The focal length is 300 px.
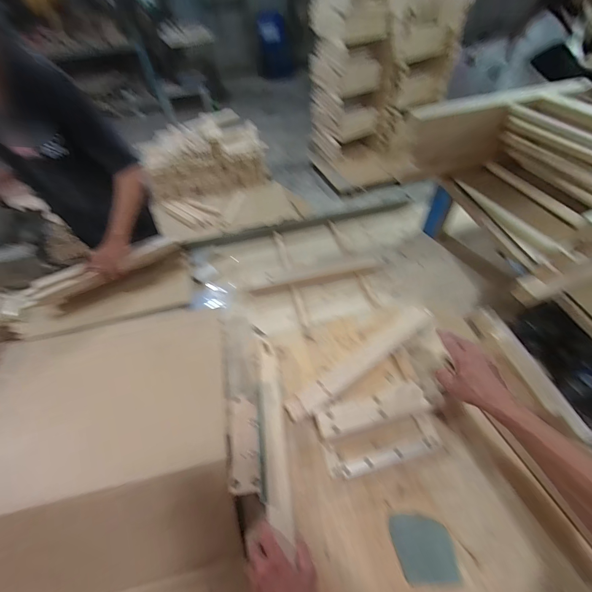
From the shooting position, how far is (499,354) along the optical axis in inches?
24.69

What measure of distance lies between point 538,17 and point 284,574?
171.4 centimetres

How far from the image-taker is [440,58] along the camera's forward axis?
205.4cm

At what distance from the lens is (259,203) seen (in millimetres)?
2164

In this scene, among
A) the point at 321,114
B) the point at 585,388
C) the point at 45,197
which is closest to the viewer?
the point at 585,388

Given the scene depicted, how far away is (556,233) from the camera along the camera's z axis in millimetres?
713

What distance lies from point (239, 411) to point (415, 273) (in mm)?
634

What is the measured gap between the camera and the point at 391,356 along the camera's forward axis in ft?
2.29

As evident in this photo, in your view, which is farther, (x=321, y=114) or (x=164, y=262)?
(x=321, y=114)

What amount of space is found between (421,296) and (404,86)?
6.521ft

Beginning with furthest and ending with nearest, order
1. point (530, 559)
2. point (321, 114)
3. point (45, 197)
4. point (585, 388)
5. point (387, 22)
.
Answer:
point (321, 114)
point (387, 22)
point (45, 197)
point (585, 388)
point (530, 559)

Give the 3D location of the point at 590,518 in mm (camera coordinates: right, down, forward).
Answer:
(356, 269, 359)

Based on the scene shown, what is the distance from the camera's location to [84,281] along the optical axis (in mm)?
799

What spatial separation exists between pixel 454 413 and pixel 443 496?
152mm

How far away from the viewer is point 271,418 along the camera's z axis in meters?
0.59

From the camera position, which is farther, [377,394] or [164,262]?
[164,262]

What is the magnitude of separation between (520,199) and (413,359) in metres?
0.53

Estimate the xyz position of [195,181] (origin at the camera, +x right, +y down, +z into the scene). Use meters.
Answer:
(-0.764, -0.872, 2.248)

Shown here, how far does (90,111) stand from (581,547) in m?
1.38

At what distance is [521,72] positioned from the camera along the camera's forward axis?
3.666ft

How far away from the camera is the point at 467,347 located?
527 millimetres

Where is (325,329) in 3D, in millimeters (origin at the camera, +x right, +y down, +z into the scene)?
(76, 87, 759)

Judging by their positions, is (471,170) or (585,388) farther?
(471,170)
